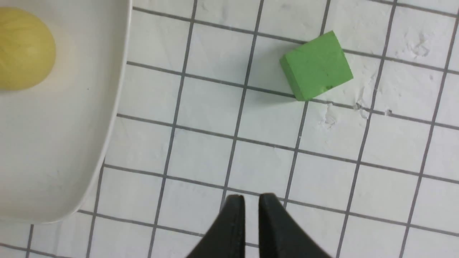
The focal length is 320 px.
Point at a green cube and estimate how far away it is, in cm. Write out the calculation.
Position in the image: (314, 65)
Edges: (304, 44), (327, 90)
Size in pixels = sqrt((327 - 304)^2 + (90 - 44)^2) = 51 px
True size: about 3.3 cm
Distance from the camera = focal length * true size / size in pixels = 320 * 3.3 / 51 = 20.7 cm
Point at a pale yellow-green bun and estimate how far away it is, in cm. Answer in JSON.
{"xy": [27, 45], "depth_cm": 21.1}
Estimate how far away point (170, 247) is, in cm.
25.7
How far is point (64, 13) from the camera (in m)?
0.243
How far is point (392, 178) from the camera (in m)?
0.250
